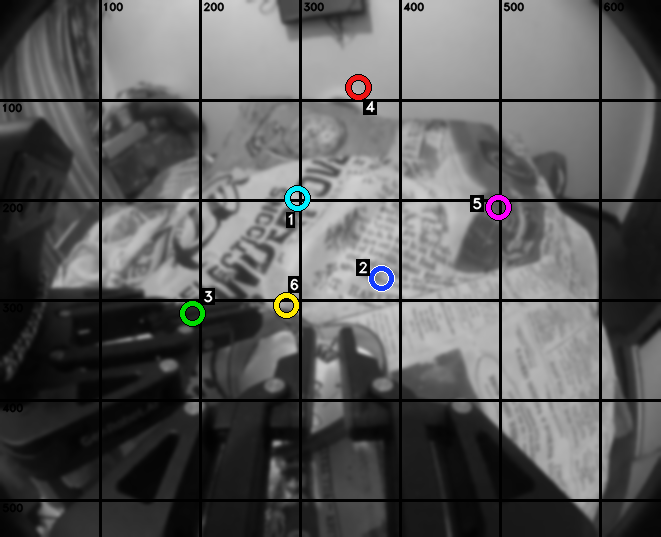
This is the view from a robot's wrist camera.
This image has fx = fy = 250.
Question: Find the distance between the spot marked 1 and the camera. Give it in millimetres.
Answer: 277 millimeters

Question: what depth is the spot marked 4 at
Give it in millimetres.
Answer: 1002 millimeters

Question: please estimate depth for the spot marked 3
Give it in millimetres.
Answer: 121 millimeters

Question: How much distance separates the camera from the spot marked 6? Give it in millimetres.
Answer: 209 millimeters

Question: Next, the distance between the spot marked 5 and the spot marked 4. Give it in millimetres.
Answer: 1109 millimeters

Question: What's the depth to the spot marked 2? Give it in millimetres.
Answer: 220 millimeters

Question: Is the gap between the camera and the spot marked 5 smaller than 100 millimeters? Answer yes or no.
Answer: no

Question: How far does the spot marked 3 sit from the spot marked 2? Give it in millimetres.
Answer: 156 millimeters

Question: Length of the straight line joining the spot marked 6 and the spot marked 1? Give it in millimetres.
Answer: 130 millimeters

